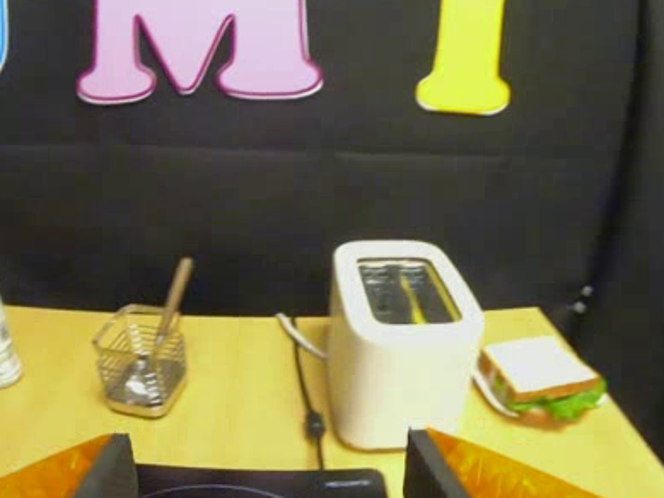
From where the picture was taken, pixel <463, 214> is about 959 mm away.
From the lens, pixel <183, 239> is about 891 mm away.
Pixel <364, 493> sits 410 mm from the camera.
